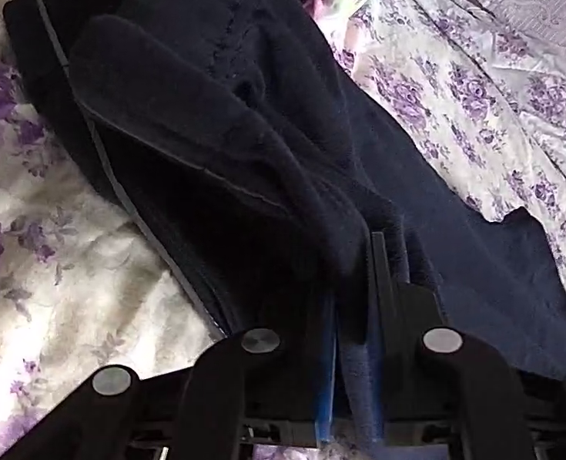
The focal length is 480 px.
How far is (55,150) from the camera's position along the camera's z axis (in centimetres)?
13.9

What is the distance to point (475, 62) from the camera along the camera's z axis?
1.629ft

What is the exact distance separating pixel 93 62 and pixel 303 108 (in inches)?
2.67

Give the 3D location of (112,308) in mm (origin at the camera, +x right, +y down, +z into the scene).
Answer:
(-49, 24, 129)

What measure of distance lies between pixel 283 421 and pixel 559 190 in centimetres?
54.4

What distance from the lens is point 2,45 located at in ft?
0.457

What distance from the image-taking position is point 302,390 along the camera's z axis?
0.251ft

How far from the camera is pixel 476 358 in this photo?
0.074 m

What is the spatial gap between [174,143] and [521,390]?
0.298ft

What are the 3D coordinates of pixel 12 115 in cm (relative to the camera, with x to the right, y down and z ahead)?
(-9.0, -3.2, 13.4)

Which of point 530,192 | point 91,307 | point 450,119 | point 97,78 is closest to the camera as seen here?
point 97,78

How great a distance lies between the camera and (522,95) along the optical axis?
0.513 m

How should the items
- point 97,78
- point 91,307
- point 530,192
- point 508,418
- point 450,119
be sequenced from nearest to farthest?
point 508,418, point 97,78, point 91,307, point 450,119, point 530,192

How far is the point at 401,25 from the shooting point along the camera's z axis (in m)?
0.421

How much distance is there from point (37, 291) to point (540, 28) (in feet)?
2.145

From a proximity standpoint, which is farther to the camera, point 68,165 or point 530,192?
point 530,192

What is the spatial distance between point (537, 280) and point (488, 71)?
1.046 feet

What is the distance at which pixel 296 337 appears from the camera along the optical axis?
0.287ft

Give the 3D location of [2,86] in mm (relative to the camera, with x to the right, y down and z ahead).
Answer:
(-97, -42, 135)

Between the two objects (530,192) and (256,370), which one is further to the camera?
(530,192)

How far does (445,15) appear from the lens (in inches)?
19.32

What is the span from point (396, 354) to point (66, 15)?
14.8 cm

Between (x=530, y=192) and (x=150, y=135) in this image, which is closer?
(x=150, y=135)
